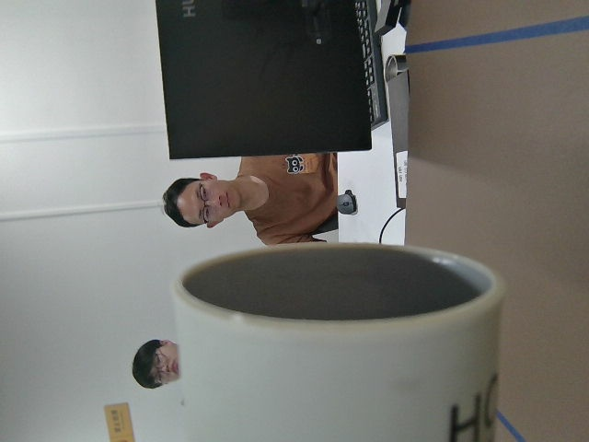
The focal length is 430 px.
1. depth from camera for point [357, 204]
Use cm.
It's about 119.4 centimetres away.
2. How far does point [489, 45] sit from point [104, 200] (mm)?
Estimated: 2359 millimetres.
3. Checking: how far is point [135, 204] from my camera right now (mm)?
That's 2448 millimetres.
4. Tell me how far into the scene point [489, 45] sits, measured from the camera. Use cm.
The camera is 43.4 centimetres from point [489, 45].
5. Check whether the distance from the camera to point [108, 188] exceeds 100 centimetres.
Yes
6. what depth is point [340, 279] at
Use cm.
That's 15.3 centimetres.
